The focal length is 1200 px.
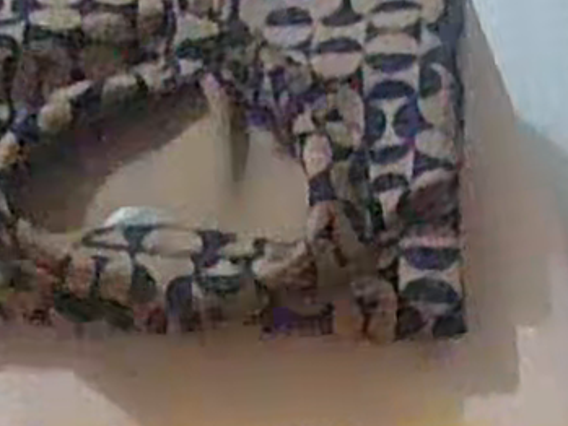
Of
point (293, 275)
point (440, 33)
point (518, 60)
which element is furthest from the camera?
point (518, 60)

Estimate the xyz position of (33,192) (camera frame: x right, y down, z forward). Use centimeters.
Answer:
(-13.6, -1.1, 64.8)

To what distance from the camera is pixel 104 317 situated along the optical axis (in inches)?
25.74

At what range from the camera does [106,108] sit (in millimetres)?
678

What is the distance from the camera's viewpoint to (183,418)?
0.65 metres

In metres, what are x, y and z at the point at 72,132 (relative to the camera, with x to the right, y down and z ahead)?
(-0.118, -0.045, 0.667)

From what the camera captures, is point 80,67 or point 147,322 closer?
point 147,322

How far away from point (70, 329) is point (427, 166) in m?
0.21

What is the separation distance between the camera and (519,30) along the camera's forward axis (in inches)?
81.97

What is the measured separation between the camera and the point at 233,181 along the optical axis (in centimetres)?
68.5

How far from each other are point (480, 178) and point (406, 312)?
11.2 cm

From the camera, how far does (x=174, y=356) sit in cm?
65.2

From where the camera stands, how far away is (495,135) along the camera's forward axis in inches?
28.24

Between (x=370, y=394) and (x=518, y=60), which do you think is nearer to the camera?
(x=370, y=394)

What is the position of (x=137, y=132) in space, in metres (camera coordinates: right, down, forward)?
(-0.083, -0.046, 0.680)

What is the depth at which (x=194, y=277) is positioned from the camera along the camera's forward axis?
24.44 inches

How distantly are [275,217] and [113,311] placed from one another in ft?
0.34

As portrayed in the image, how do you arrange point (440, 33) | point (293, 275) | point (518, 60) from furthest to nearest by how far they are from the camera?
point (518, 60) → point (440, 33) → point (293, 275)

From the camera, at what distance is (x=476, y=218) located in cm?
70.7

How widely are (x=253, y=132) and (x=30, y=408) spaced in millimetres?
199

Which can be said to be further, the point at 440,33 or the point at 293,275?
the point at 440,33

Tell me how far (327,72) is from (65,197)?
169mm

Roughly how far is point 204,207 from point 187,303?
73mm
